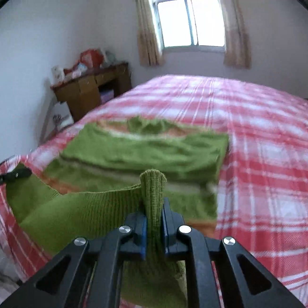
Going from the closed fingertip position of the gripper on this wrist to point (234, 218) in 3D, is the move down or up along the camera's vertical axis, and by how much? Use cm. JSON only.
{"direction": "down", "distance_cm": 4.6}

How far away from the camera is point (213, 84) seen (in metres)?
0.85

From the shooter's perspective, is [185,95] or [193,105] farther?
[185,95]

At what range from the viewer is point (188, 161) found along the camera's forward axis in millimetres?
267

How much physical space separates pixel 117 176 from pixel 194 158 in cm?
15.2

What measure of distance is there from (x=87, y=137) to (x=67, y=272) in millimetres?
394

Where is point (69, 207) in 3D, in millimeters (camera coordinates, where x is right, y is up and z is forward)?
(-100, -62, 141)

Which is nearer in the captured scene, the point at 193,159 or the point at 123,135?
the point at 193,159

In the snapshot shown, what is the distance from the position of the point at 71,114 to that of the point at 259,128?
1999mm

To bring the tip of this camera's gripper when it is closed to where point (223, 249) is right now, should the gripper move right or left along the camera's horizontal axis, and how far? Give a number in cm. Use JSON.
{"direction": "right", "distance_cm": 3.5}

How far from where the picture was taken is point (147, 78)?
217.9 centimetres

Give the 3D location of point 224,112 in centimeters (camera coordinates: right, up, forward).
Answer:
(24.6, 14.9, 45.4)

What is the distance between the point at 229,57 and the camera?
56.54 inches

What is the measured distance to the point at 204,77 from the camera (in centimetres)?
110.5

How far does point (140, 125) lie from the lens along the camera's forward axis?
435mm

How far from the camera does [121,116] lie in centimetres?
51.9

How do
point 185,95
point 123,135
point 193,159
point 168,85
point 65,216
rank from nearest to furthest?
point 65,216 < point 193,159 < point 123,135 < point 185,95 < point 168,85

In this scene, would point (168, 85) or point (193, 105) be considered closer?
point (193, 105)

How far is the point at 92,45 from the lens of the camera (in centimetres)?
187.4

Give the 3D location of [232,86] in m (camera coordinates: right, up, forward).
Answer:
(0.533, 0.472, 0.818)

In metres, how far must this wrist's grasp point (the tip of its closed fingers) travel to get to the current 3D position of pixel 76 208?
0.09

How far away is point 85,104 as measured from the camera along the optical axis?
1.56 m

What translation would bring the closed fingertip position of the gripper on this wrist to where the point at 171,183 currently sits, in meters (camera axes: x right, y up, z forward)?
(0.031, -0.006, 0.119)

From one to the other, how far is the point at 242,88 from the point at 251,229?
0.97m

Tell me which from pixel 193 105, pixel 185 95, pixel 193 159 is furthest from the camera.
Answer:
pixel 185 95

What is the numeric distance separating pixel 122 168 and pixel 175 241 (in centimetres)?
22.5

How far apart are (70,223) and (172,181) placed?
0.574 ft
